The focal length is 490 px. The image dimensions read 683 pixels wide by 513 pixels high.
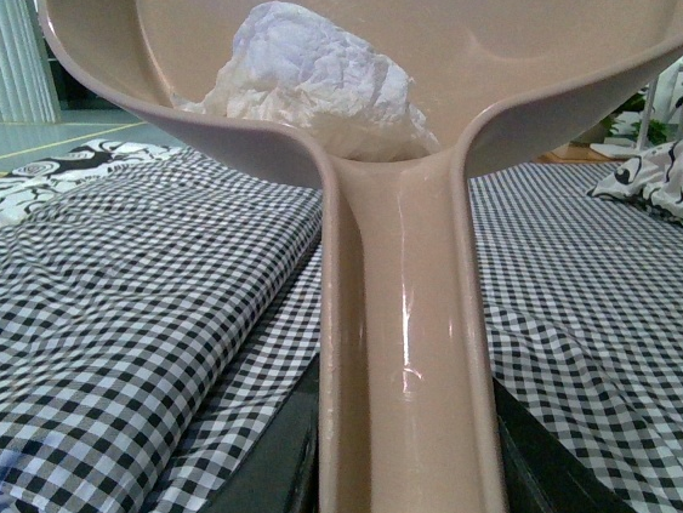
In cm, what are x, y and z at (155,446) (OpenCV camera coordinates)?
(-14.1, 14.5, 36.6)

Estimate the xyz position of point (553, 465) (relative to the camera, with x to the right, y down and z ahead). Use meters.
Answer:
(0.031, 0.031, 0.069)

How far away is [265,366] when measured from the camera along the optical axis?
57.4 cm

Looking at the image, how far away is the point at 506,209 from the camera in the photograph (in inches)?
45.85

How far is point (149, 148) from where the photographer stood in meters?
1.433

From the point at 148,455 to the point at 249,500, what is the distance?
1.118 feet

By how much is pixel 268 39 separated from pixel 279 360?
498 millimetres

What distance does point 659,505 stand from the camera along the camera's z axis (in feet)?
1.121

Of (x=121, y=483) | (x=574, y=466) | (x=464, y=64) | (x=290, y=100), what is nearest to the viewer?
(x=574, y=466)

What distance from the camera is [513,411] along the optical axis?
83mm

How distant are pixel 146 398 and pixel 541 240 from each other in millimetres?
789

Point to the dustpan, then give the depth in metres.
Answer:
[400, 370], 0.083 metres

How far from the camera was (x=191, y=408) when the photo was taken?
43.2cm

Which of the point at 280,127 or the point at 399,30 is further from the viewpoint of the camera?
the point at 399,30

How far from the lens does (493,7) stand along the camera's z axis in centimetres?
17.8

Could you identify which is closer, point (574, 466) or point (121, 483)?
point (574, 466)

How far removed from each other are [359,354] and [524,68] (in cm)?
13.7

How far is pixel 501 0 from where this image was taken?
17.8 cm
